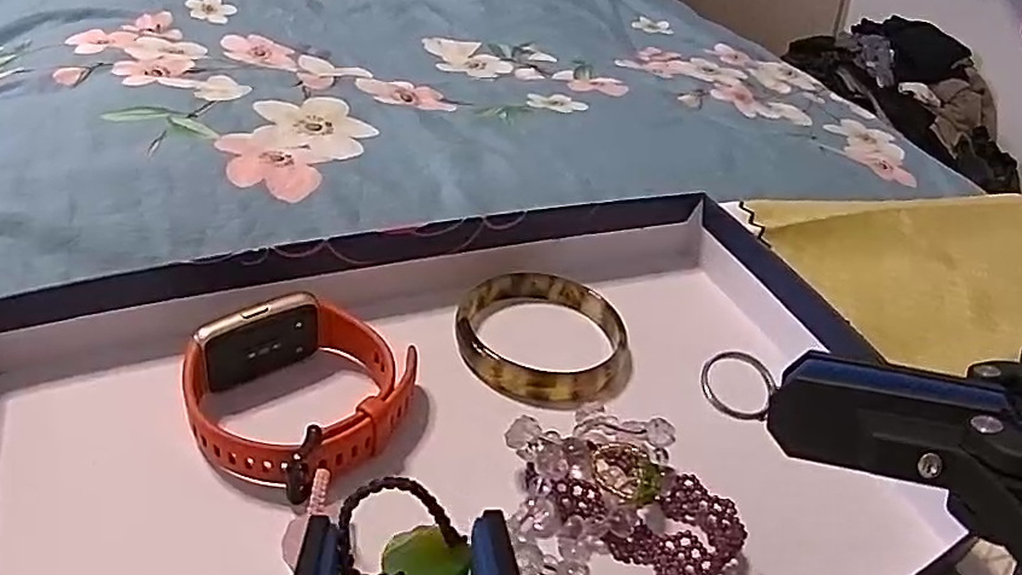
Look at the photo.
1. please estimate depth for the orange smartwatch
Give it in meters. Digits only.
0.236
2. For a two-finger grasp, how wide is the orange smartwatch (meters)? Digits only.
0.068
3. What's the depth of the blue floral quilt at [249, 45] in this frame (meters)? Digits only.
0.712
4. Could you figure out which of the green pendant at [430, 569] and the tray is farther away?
tray
